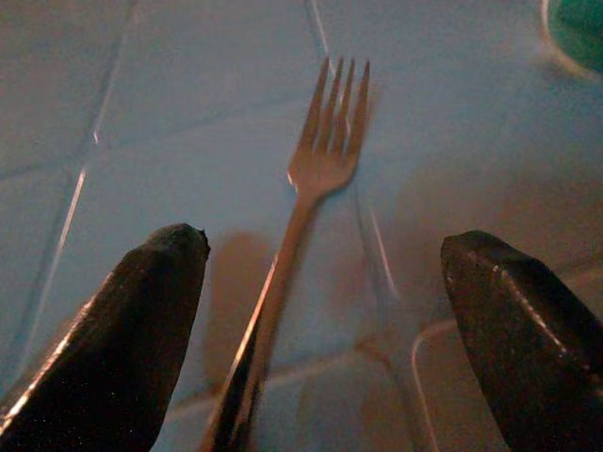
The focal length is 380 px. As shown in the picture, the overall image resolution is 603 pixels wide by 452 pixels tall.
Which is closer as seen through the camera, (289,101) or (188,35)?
(289,101)

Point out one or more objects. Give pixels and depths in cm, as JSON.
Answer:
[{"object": "metal fork", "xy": [324, 160], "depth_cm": 12.8}]

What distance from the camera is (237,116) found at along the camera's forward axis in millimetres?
148

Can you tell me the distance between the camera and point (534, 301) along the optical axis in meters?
0.066

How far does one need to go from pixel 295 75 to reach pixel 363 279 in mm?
97

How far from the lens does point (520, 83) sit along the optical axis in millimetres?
139

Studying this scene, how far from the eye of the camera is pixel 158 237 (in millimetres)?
83

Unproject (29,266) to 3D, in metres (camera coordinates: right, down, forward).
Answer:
(-0.084, 0.015, 0.119)

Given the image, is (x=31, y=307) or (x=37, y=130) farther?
(x=37, y=130)

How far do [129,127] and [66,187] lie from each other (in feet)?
0.112

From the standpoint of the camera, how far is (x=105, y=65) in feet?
0.612

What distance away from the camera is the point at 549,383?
61 mm

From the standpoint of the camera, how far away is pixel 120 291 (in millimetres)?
66

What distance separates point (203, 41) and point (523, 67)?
14.2 cm

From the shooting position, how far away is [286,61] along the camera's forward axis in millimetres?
166

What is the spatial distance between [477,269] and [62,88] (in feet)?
0.631

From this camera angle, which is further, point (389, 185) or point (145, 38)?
point (145, 38)

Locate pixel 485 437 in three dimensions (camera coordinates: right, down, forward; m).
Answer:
(0.038, 0.044, 0.077)
